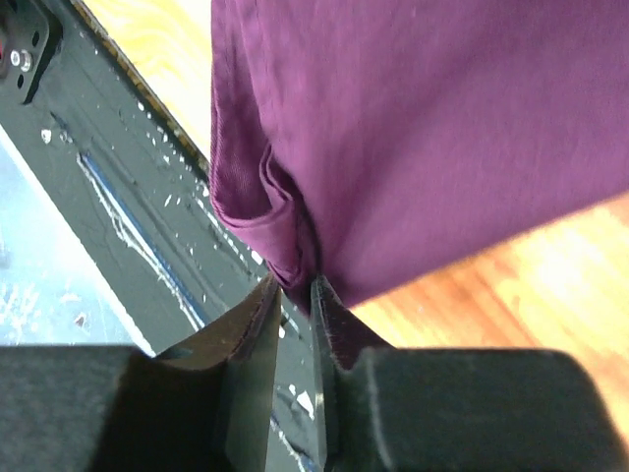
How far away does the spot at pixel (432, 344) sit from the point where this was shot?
Looks like 0.172 metres.
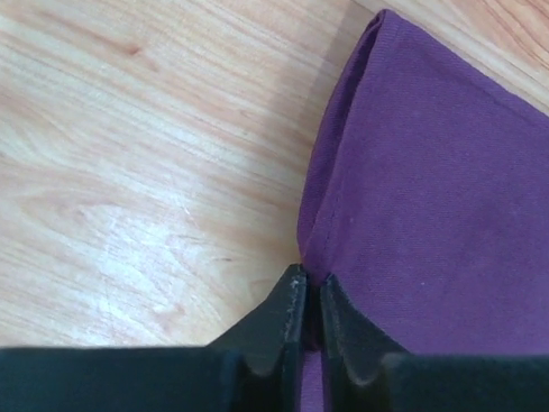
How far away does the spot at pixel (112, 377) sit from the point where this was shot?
Looks like 0.034 metres.
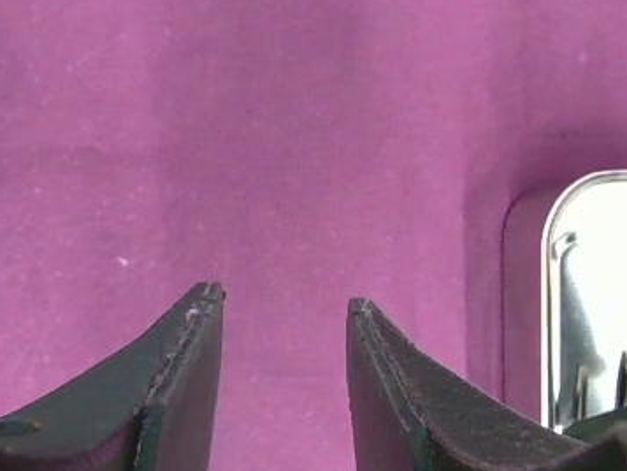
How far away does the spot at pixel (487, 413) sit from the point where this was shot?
Looks like 0.084 metres.
